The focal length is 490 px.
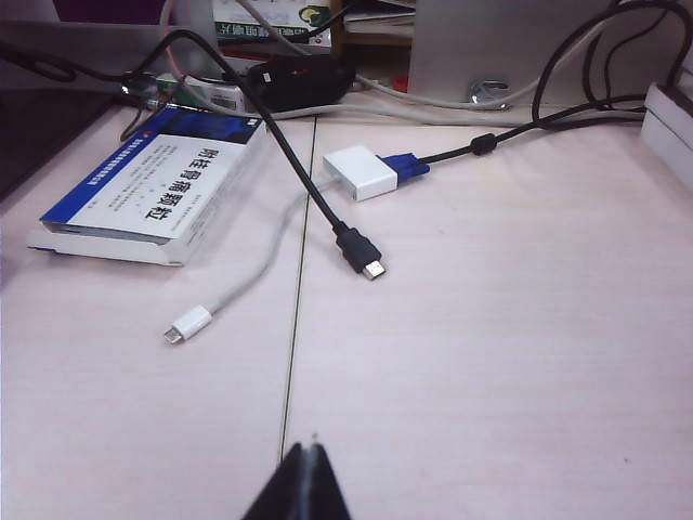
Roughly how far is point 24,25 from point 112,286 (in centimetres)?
34.7

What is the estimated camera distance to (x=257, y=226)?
1.188ft

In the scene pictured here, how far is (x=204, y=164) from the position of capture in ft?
1.266

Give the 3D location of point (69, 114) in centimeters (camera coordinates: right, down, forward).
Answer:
(-27.2, -14.0, 47.0)

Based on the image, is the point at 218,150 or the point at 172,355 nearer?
the point at 172,355

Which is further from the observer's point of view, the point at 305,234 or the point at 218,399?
the point at 305,234

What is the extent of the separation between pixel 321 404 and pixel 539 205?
9.87 inches

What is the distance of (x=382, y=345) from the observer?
0.918 ft

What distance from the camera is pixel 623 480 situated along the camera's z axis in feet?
0.734

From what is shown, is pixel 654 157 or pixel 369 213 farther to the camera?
pixel 654 157

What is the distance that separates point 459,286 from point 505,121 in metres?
0.259

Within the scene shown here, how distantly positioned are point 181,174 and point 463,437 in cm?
27.3

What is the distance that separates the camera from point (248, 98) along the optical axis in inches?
18.58

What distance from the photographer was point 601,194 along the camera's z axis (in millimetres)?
410

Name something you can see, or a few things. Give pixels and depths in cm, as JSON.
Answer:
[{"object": "blue box", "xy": [153, 184], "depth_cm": 36.1}, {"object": "black plug", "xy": [363, 255], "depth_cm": 32.1}, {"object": "white-and-blue adapter", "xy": [368, 170], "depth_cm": 40.0}]

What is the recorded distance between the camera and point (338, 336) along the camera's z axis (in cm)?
28.4

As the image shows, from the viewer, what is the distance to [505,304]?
12.12 inches

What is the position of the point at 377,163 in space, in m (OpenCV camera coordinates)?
(0.018, -0.082, 0.409)
